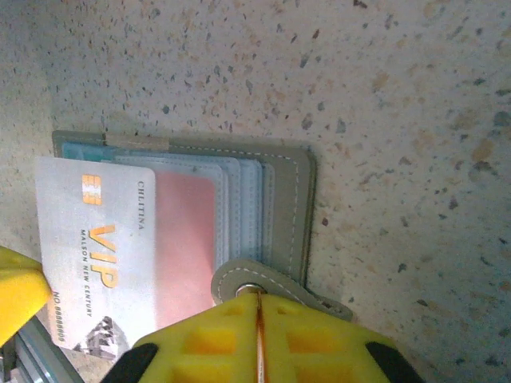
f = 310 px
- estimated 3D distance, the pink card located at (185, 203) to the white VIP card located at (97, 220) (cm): 4.0
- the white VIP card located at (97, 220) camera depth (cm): 11.7
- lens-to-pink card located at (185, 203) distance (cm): 10.3
